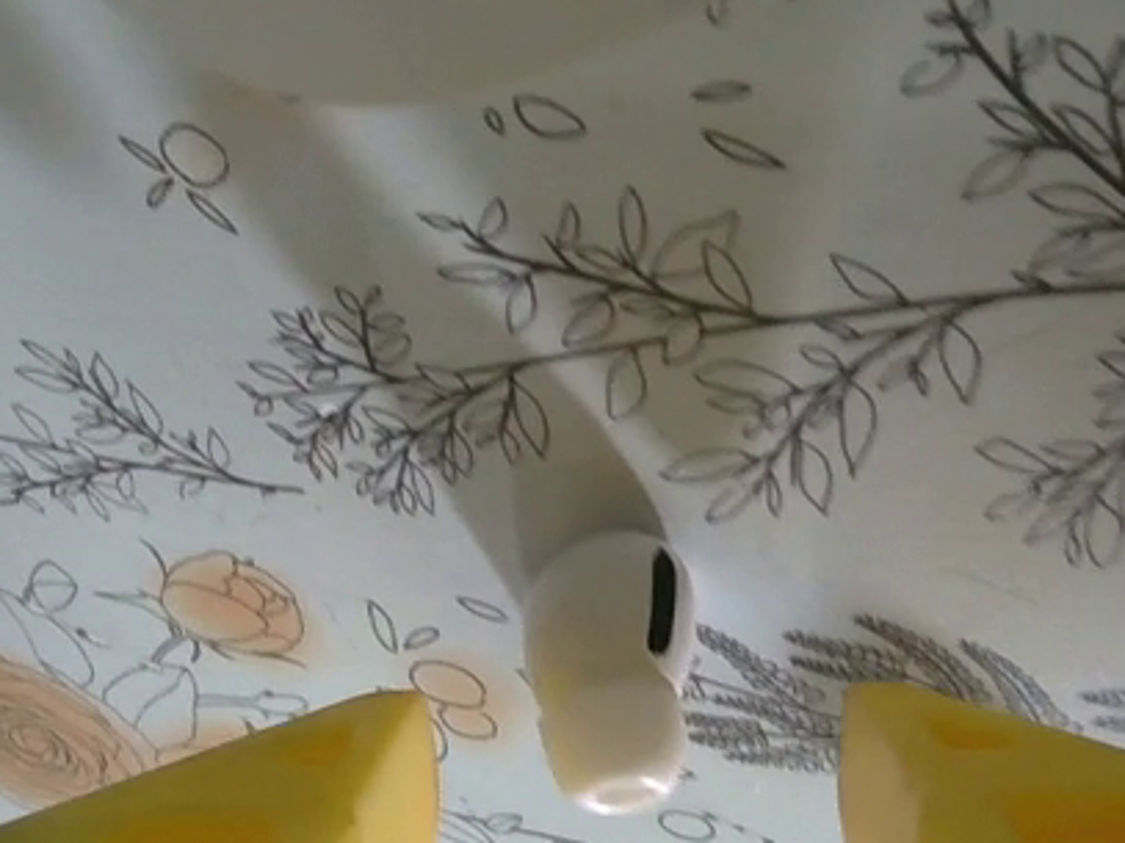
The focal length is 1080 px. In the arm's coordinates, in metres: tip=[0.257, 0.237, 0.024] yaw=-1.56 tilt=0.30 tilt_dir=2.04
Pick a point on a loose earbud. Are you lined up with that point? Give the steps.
Loose earbud: pixel (612, 667)
Spot straight below the gripper: (640, 739)
Offset right in the picture ≈ -0.003 m
Offset up in the picture ≈ 0.006 m
Picture right, in the arm's axes = (cos(yaw), sin(yaw)) = (cos(-1.56), sin(-1.56)) = (0.011, -1.000)
Picture up, in the arm's axes = (-sin(yaw), cos(yaw)) = (1.000, 0.011)
Move = offset right × picture right + offset up × picture up = -0.003 × (0.011, -1.000) + 0.006 × (1.000, 0.011) = (0.006, 0.003) m
Goal = tip + move = (0.257, 0.237) + (0.006, 0.003) = (0.263, 0.240) m
Distance to move = √(0.006² + 0.003²) = 0.007 m
Lined up (within 0.02 m)? 0.007 < 0.02, so yes
